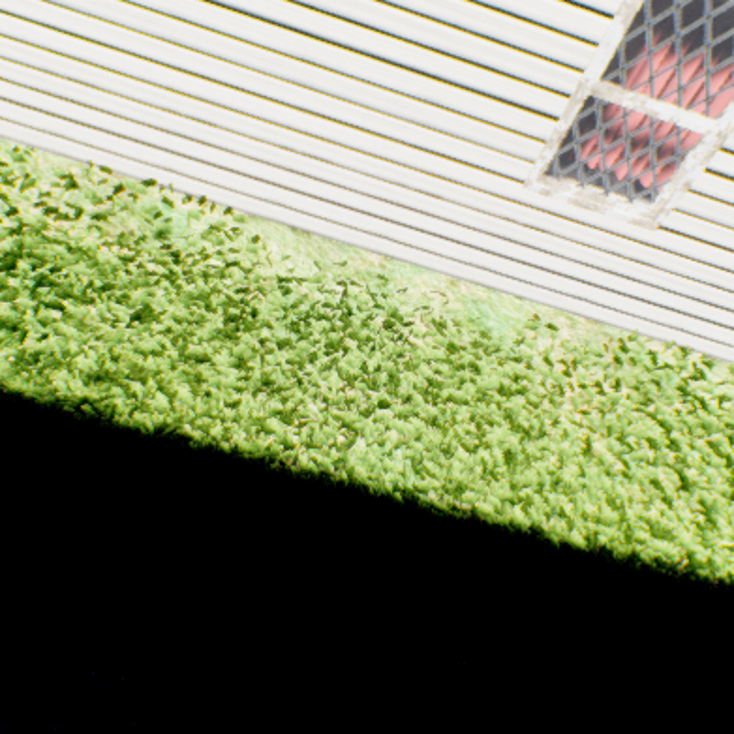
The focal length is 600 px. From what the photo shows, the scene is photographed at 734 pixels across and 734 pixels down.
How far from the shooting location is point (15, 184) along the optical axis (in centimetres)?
415

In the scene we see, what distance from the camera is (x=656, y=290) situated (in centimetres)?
466

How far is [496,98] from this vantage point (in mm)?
3682

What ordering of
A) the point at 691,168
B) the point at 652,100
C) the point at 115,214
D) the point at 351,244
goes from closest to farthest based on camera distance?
the point at 652,100 → the point at 691,168 → the point at 115,214 → the point at 351,244

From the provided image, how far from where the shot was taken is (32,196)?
4.20m

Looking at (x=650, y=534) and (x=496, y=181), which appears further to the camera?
(x=496, y=181)

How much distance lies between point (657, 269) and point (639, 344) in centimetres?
71

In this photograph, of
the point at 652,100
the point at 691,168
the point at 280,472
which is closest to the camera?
the point at 280,472

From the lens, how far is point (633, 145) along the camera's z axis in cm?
416

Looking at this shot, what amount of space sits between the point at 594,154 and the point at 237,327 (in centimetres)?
286

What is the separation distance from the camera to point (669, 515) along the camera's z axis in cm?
391

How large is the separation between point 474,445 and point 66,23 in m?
3.78

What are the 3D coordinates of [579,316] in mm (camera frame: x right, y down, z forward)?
(1779, -438, 4984)

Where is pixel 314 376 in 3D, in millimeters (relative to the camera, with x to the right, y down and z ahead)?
(-324, 45, 3779)

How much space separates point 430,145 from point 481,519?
2.44m

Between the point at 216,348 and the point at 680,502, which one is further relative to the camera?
the point at 680,502

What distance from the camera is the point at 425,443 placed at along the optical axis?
370 cm

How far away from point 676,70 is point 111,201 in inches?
159

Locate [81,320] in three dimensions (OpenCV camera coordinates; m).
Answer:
(-1.70, -0.29, 3.60)

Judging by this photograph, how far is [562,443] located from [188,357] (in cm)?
245

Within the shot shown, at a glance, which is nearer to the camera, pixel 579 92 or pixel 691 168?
pixel 579 92

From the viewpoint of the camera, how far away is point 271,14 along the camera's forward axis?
3.49m

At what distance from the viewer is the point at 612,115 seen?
396cm
